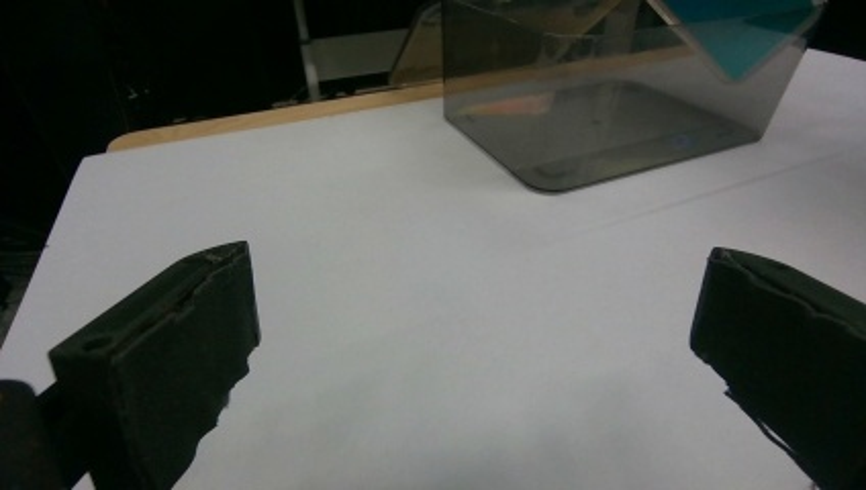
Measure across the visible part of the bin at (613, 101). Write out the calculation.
True size ≈ 25.8 cm
Edge pixels: (444, 95), (783, 95)
Apparent size = 783 - 444 = 339 px
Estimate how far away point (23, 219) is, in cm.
133.1
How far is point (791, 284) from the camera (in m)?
0.07
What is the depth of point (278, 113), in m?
0.46
